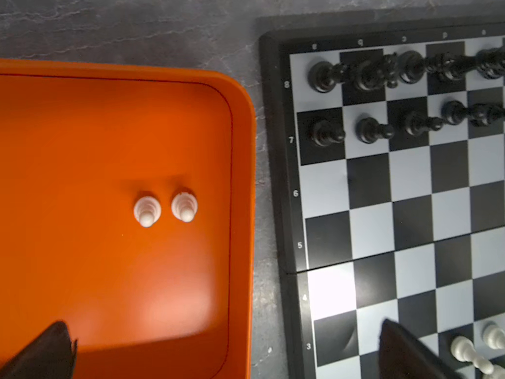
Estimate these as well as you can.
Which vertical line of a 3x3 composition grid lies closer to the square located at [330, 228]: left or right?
Right
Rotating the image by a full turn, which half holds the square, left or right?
Right
